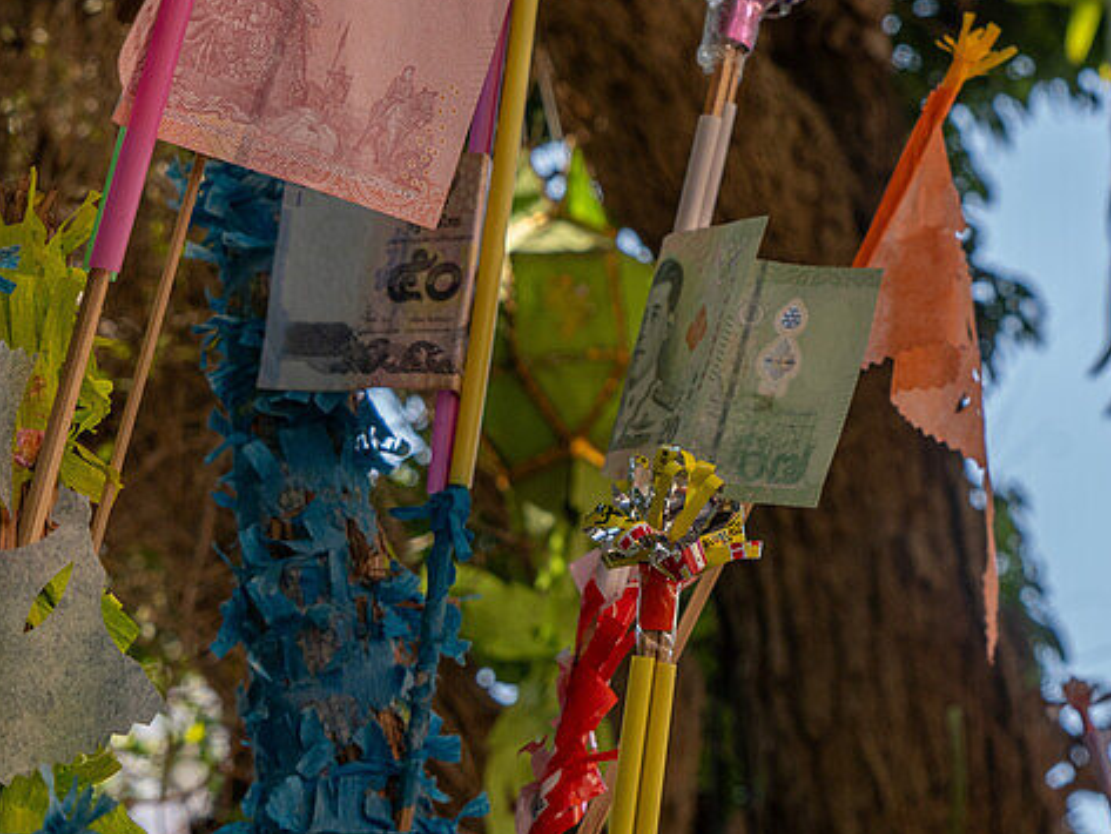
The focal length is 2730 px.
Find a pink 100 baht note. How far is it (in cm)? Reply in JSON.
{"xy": [334, 36], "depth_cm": 69.8}
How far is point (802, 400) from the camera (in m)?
0.726
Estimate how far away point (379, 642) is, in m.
0.770
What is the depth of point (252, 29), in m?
0.695
